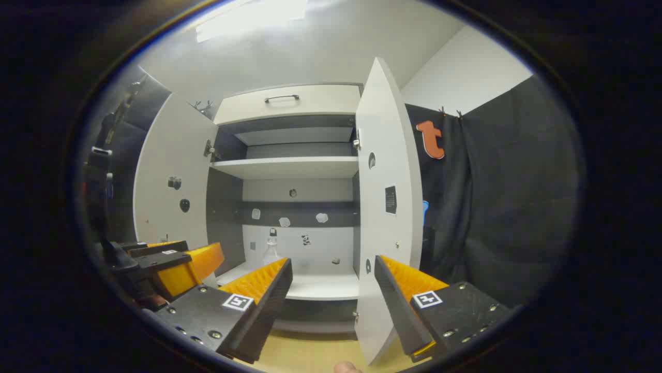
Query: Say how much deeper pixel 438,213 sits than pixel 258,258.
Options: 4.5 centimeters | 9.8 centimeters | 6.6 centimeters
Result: 9.8 centimeters
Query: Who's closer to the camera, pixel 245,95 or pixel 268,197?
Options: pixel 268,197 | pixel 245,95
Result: pixel 245,95
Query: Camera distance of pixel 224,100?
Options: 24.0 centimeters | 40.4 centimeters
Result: 40.4 centimeters
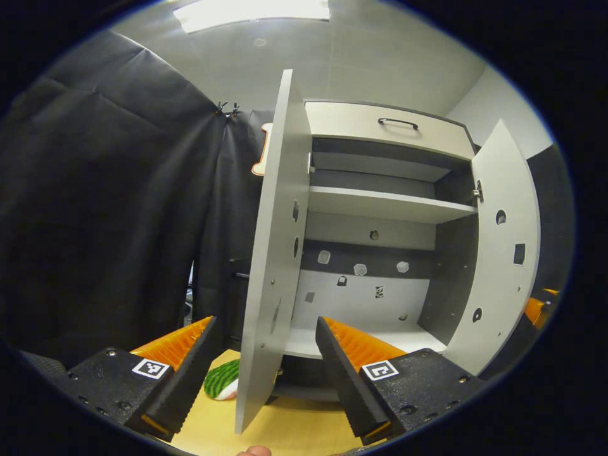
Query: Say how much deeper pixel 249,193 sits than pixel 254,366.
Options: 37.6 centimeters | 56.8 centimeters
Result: 56.8 centimeters
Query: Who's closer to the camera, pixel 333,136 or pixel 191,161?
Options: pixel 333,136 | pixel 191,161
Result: pixel 333,136
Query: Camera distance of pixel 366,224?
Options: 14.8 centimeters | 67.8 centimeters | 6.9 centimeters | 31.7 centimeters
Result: 67.8 centimeters
